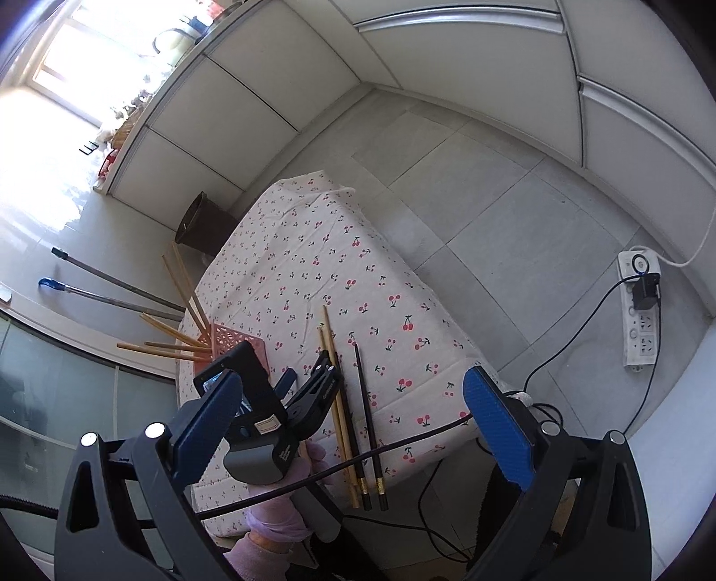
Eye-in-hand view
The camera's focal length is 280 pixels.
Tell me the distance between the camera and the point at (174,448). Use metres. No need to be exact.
0.06m
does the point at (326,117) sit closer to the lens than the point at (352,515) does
No
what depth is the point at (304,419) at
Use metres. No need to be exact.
0.22m
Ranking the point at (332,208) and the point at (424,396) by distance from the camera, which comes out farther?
The point at (332,208)
